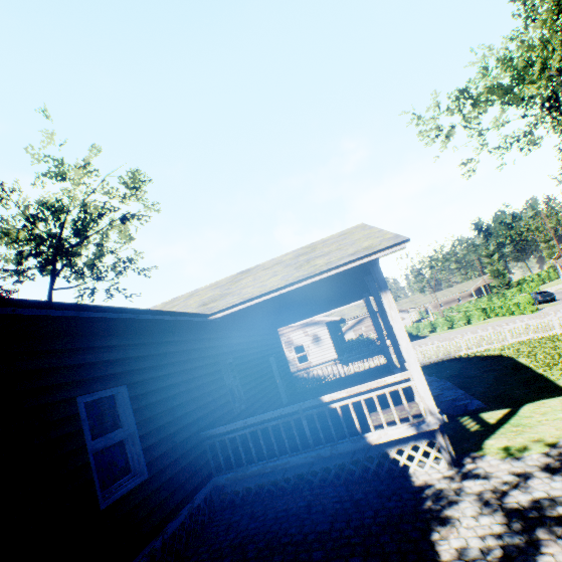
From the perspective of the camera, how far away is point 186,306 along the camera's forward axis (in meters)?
9.55

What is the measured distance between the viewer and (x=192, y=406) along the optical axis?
23.9 ft

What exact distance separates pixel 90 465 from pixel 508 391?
35.5 ft

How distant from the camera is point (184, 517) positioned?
18.3 ft

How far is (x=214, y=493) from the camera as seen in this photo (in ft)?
22.5

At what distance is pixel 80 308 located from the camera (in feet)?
12.2

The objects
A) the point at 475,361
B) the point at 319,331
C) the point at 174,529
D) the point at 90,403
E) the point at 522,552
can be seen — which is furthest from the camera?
the point at 319,331

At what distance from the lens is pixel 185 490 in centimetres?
601

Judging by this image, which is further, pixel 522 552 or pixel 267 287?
pixel 267 287

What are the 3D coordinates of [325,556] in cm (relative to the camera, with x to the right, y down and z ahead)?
(62, 386, 429)

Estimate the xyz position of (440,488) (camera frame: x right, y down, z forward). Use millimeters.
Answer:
(2729, 3548, 5310)

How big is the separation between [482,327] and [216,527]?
111ft

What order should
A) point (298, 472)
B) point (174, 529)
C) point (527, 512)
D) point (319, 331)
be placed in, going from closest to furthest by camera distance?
point (527, 512) → point (174, 529) → point (298, 472) → point (319, 331)

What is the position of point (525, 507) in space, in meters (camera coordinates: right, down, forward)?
(3.43, 3.18, 4.35)

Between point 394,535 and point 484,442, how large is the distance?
3.42m

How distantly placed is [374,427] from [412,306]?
5523 cm

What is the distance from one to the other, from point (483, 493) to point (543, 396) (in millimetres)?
5100

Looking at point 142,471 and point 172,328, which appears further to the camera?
point 172,328

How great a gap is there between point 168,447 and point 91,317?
349cm

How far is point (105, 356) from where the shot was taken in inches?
214

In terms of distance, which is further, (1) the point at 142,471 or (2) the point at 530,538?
(1) the point at 142,471

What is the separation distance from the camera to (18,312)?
3.06m

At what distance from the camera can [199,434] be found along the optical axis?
23.4 ft
